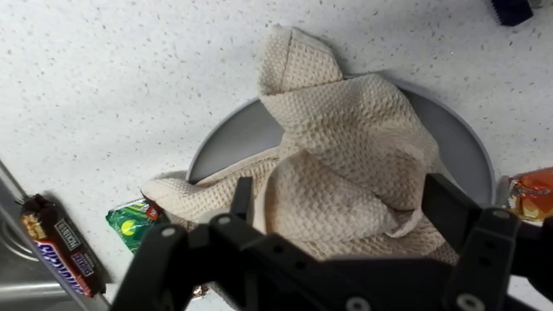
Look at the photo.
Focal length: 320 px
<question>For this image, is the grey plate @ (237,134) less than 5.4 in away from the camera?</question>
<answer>no</answer>
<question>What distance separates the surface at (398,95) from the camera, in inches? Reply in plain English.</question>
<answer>Roughly 8.0 in from the viewpoint.</answer>
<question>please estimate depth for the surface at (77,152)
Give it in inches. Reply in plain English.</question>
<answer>About 11.1 in from the camera.</answer>
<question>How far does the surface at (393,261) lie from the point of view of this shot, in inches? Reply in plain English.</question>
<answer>About 3.6 in.</answer>
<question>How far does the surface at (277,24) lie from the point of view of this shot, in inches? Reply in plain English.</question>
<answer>8.5 in or so.</answer>
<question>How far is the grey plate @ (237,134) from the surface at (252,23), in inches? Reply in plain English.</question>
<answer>Approximately 3.3 in.</answer>
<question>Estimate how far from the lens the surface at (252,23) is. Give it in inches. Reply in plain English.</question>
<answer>8.5 in or so.</answer>
